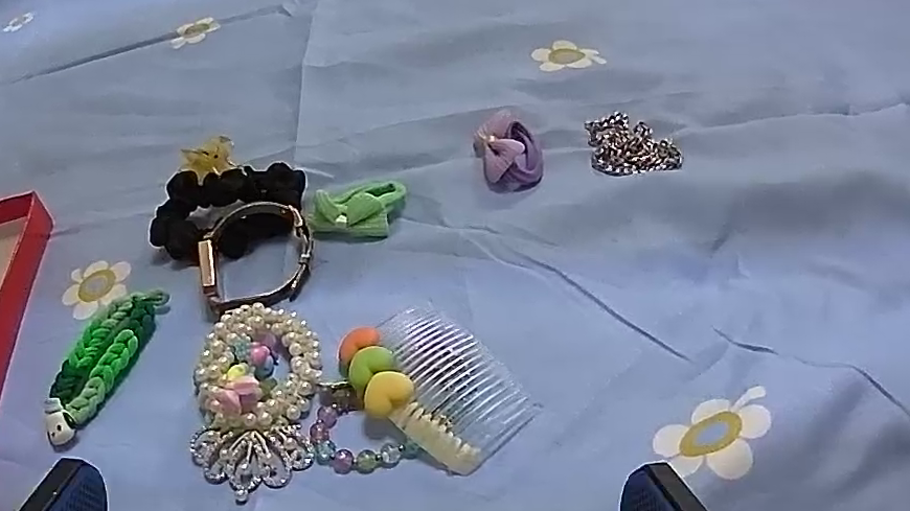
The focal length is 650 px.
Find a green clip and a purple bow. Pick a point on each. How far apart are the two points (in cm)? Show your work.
Green clip: at (357, 206), depth: about 32.6 cm
Purple bow: at (510, 154), depth: about 32.9 cm
Difference in the image plane: about 8.6 cm
Depth difference = 32.9 - 32.6 = 0.3 cm
Straight-line distance = sqrt(difference in the image plane^2 + depth difference^2) = sqrt(8.6^2 + 0.3^2) = 8.6 cm
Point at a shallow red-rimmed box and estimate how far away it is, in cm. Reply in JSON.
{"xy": [12, 287], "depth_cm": 33.6}
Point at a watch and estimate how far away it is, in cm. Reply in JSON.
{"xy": [257, 256], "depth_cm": 33.7}
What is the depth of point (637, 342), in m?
0.251
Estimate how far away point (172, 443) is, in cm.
26.6
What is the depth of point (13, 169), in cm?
46.4
